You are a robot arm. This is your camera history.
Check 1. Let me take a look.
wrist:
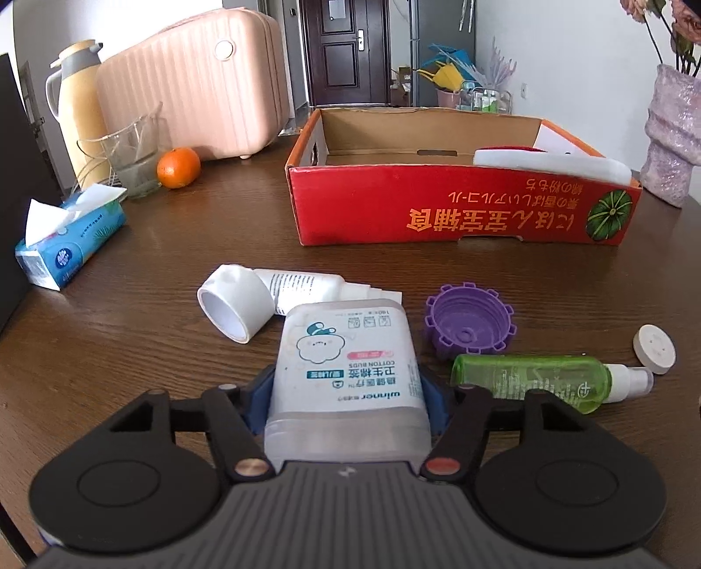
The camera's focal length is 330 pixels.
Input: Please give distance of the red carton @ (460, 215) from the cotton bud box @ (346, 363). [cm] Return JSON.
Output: {"estimate_cm": 17.0}
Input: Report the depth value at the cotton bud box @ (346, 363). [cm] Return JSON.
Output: {"estimate_cm": 12.7}
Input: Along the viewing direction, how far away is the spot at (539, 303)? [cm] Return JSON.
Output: {"estimate_cm": 20.7}
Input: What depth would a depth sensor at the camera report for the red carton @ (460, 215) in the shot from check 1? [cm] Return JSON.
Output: {"estimate_cm": 24.2}
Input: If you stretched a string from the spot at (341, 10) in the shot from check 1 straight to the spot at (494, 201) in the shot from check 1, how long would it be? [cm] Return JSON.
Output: {"estimate_cm": 468.8}
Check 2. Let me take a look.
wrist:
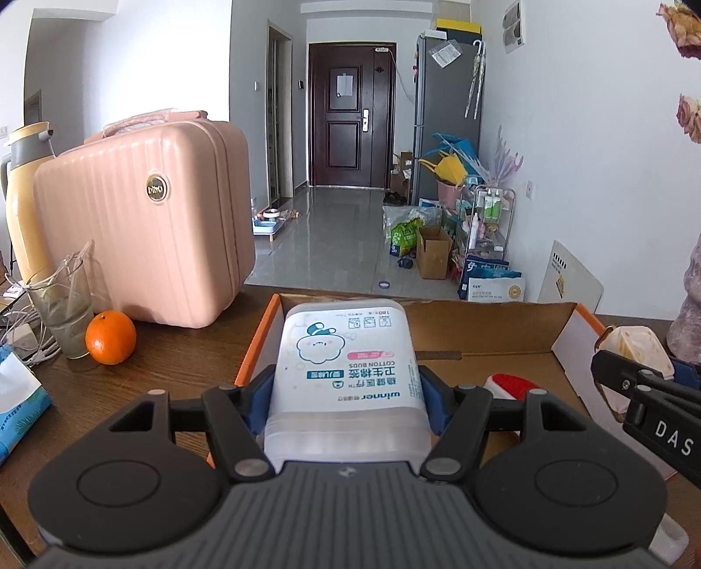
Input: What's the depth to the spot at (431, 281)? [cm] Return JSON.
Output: {"estimate_cm": 211.3}
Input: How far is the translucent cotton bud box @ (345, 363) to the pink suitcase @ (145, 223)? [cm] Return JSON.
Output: {"estimate_cm": 27.7}
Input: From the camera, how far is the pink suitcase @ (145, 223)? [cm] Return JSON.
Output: {"estimate_cm": 28.4}
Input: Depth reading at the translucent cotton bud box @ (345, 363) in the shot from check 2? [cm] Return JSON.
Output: {"estimate_cm": 12.7}
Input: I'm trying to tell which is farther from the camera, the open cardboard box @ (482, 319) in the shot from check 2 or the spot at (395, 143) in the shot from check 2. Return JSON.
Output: {"estimate": "spot at (395, 143) in the shot from check 2"}
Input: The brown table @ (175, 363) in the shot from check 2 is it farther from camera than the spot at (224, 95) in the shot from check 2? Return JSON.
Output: {"estimate": false}
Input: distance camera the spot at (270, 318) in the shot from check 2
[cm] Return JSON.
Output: {"estimate_cm": 27.8}
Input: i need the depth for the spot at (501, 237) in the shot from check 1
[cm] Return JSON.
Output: {"estimate_cm": 26.7}
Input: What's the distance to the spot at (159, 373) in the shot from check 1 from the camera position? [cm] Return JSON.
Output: {"estimate_cm": 18.2}
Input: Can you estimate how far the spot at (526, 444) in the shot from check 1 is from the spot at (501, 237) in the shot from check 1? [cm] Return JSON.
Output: {"estimate_cm": 24.2}
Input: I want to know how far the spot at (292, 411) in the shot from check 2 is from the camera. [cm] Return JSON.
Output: {"estimate_cm": 11.2}
